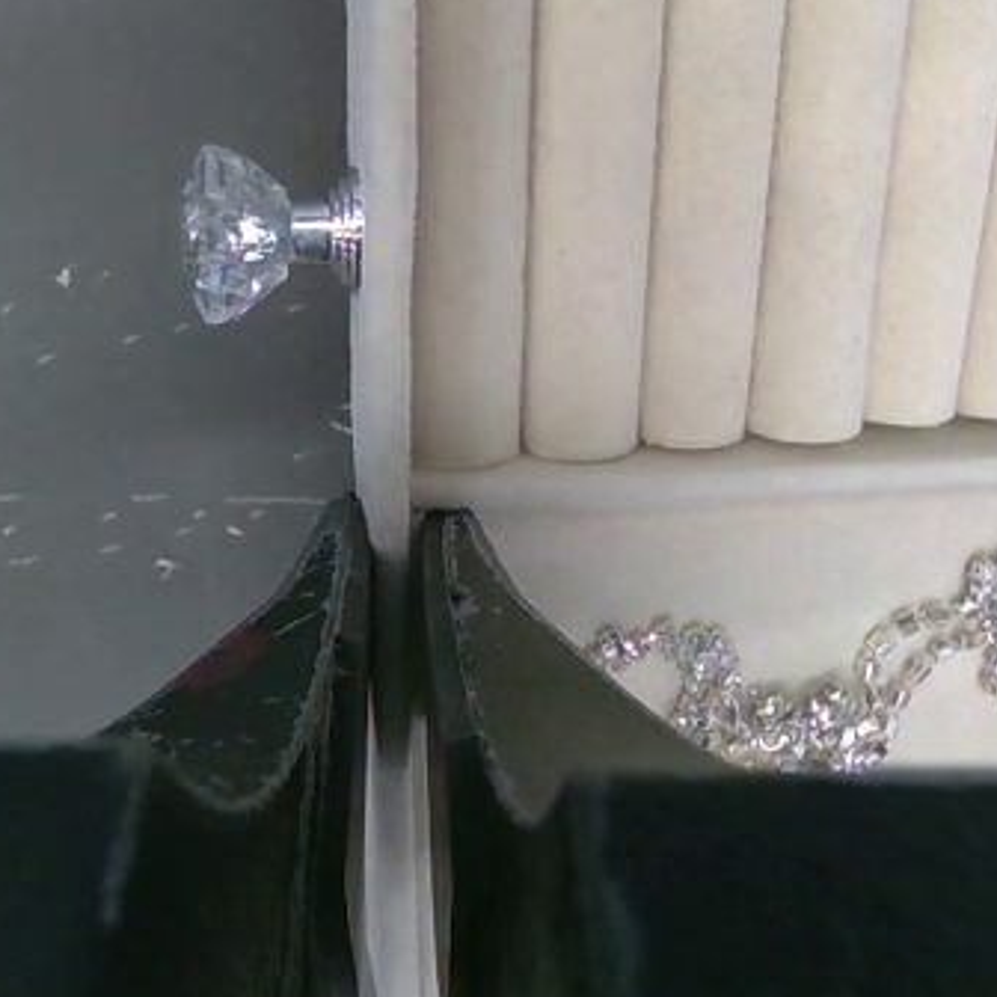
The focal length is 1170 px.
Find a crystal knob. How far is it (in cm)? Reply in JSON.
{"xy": [247, 232], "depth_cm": 12.9}
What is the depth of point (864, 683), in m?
0.208
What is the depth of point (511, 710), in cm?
8.4
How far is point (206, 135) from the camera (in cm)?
19.4
